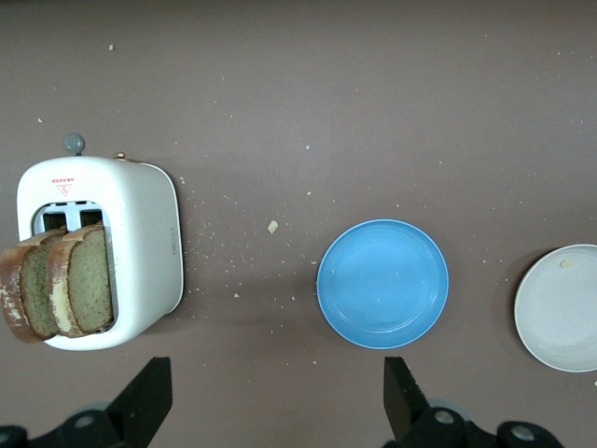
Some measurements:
Would pushing the toaster toward the gripper mean moving it leftward in the camera's view?
=> no
Which sideways error, right or left from the camera's view, does the gripper have when the toaster is the reference?
=> right
